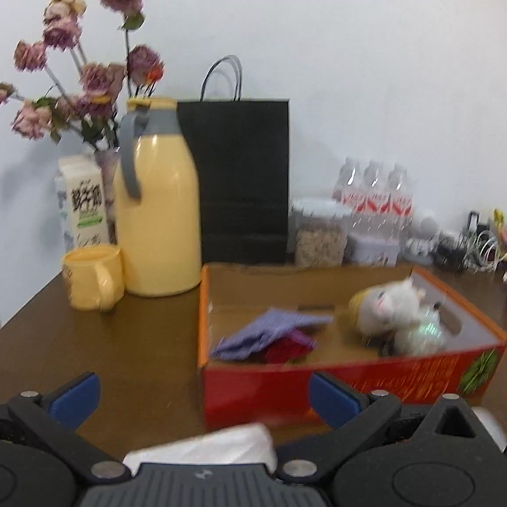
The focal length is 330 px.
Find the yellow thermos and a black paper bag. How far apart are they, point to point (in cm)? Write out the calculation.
Yellow thermos: pixel (159, 206), depth ≈ 46.7 cm
Black paper bag: pixel (242, 180), depth ≈ 58.0 cm
Difference across the image ≈ 16.0 cm
Depth difference = 58.0 - 46.7 = 11.3 cm
Straight-line distance = √(difference across the image² + depth difference²) = √(16.0² + 11.3²) = 19.6 cm
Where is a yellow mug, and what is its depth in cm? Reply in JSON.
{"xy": [93, 277], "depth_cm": 45.0}
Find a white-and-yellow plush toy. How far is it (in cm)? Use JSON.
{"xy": [387, 303], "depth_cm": 30.1}
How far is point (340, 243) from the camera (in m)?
0.59
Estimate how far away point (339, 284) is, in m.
0.45
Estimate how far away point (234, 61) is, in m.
0.57
